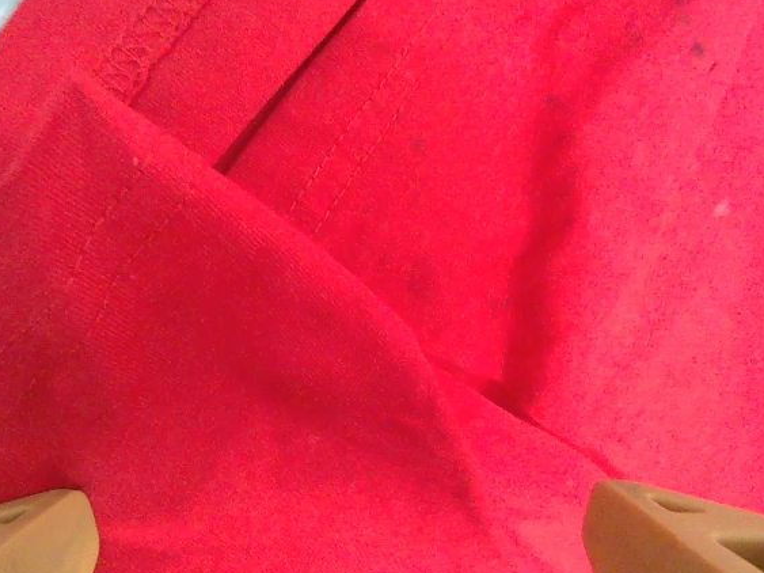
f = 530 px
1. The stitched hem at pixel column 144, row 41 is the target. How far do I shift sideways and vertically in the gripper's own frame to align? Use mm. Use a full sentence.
The sideways and vertical offset from the gripper's axis to the stitched hem at pixel column 144, row 41 is 32 mm to the left and 75 mm up.
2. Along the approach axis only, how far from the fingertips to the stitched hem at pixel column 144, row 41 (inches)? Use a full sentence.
The approach-axis offset between the TCP and the stitched hem at pixel column 144, row 41 is 1.2 in.
